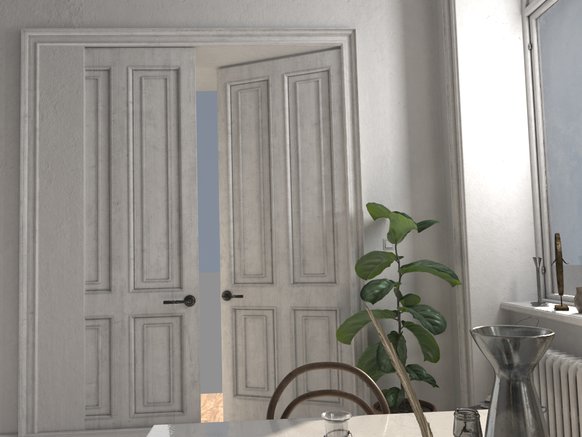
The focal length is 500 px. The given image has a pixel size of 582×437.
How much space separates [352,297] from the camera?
11.8ft

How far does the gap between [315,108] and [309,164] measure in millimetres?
423

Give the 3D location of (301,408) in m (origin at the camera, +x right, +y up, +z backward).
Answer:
(0.08, -1.36, -3.69)

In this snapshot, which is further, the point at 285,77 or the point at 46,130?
the point at 285,77

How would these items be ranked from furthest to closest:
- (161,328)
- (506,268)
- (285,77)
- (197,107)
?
(197,107)
(285,77)
(161,328)
(506,268)

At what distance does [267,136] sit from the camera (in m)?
3.92

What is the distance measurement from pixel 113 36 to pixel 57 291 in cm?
185

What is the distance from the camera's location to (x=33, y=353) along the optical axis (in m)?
3.44

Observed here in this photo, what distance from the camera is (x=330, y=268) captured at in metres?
3.69

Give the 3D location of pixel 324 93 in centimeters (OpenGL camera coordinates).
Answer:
(25, 97, -377)

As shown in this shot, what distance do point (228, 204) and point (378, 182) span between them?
119 cm

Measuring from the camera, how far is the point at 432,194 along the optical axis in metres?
3.68

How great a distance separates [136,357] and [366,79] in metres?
2.59

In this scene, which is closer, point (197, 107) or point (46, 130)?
point (46, 130)

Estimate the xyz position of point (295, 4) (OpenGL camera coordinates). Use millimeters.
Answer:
(36, 1607, -3719)

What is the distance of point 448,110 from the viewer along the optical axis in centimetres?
346

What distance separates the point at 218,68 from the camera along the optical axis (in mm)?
4123

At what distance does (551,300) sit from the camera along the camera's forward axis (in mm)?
3170

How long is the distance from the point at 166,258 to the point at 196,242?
243 millimetres

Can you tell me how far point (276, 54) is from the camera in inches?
153

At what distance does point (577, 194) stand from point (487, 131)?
0.70m

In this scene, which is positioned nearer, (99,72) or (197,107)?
(99,72)

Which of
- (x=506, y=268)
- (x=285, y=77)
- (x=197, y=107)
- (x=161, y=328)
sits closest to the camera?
(x=506, y=268)
